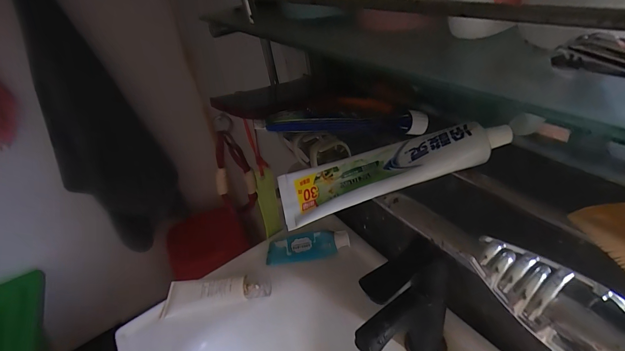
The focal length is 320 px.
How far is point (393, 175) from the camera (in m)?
0.24
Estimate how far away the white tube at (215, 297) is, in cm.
50.4
